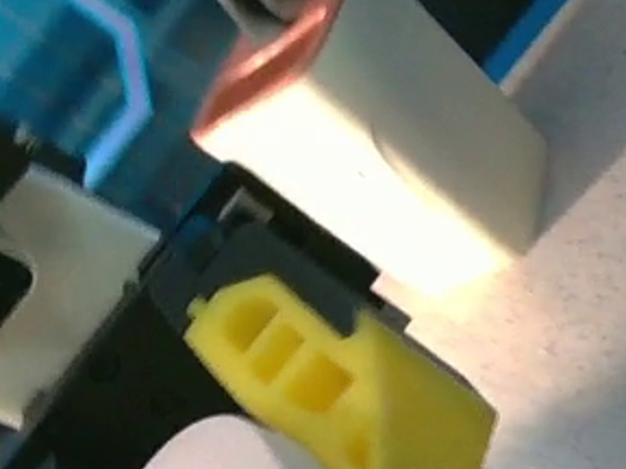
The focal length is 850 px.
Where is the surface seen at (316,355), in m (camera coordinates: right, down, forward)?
(0.001, 0.020, 0.142)

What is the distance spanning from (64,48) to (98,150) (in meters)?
0.083

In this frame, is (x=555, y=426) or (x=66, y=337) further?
(x=555, y=426)

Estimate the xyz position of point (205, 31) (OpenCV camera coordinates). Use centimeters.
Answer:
(-8.3, -16.4, 71.5)

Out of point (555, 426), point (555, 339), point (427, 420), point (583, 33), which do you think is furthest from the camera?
point (583, 33)

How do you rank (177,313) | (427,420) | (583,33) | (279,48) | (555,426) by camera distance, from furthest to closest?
(583,33) > (279,48) > (555,426) > (177,313) > (427,420)

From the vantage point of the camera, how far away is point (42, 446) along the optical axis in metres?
0.183

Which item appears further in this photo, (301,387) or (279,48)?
(279,48)

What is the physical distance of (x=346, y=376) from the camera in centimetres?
13.9

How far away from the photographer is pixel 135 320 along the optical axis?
184 millimetres

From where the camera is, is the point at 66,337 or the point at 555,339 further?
the point at 555,339

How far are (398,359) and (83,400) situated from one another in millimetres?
78

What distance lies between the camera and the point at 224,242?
0.564ft

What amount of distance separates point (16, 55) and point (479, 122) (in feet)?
1.177

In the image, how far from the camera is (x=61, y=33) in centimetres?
69.0

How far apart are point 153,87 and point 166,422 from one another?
1.840 feet

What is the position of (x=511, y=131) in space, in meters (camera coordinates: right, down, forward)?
(0.138, -0.072, 0.581)

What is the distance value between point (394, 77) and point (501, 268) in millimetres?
154

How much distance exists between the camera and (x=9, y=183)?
171 mm

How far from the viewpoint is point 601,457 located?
420 mm

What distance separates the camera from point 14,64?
68.8cm

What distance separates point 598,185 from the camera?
1.780ft
